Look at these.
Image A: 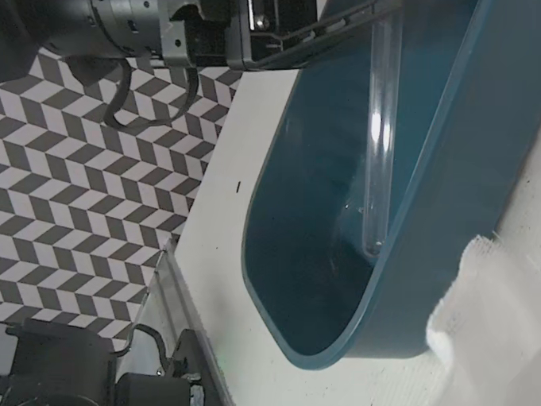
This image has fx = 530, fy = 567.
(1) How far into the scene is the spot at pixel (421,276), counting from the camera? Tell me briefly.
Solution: The camera is 0.217 meters from the spot at pixel (421,276).
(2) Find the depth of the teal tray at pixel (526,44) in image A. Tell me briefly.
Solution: Roughly 0.201 meters.
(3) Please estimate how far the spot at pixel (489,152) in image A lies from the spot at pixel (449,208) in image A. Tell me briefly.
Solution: My estimate is 0.029 meters.
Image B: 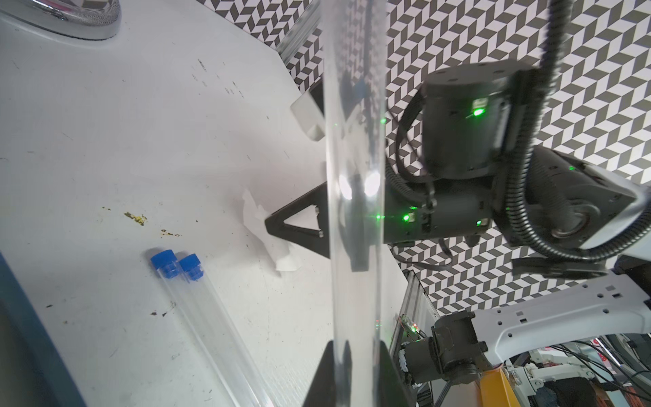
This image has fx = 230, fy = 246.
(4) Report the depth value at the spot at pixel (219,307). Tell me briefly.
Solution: Looks like 0.213 meters.
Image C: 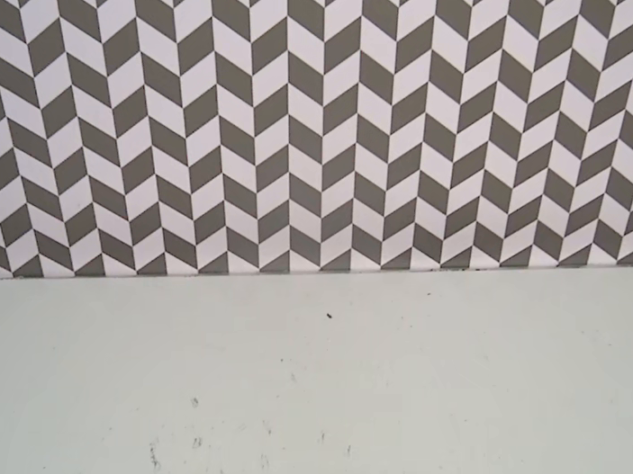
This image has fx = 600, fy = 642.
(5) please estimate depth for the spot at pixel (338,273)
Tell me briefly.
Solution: Estimated at 0.489 meters.
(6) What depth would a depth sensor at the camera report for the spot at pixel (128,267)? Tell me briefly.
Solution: The camera is 0.474 meters from the spot at pixel (128,267).
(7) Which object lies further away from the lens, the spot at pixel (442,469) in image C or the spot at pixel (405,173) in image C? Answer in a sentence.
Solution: The spot at pixel (405,173) in image C sits farther back.
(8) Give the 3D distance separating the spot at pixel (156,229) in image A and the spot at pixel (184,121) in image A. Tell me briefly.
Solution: Estimated: 0.133 meters.
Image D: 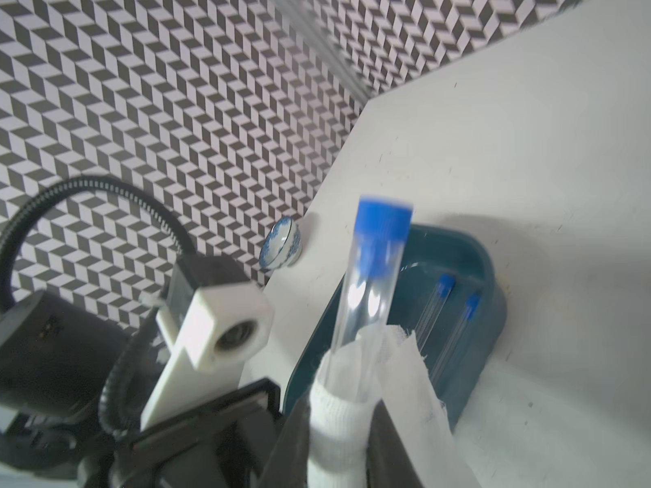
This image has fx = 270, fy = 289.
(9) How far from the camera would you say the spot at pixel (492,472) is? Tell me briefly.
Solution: Close to 0.193 meters.
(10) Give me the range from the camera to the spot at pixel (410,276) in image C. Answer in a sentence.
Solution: The spot at pixel (410,276) in image C sits about 0.485 meters away.
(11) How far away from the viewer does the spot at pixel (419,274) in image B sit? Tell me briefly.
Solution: Approximately 0.660 meters.
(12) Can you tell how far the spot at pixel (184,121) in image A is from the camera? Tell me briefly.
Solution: About 0.706 meters from the camera.
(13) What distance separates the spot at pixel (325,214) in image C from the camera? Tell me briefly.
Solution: It's roughly 0.476 meters from the lens.
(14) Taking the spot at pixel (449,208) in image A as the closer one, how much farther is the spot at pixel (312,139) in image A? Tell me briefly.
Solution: Just about 0.128 meters.
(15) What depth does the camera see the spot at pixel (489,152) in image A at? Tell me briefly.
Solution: I'd say 0.213 meters.
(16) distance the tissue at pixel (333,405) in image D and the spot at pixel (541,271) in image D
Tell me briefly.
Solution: Looks like 0.243 meters.
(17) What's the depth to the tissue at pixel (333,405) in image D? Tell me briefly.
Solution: Approximately 0.073 meters.
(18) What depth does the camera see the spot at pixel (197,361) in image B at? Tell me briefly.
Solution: That's 0.182 meters.
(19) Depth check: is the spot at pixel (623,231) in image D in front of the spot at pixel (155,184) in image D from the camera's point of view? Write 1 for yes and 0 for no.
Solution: 1
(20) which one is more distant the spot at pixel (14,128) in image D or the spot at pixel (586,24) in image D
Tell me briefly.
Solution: The spot at pixel (14,128) in image D.
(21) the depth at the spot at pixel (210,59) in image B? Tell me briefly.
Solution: 0.372 meters from the camera.
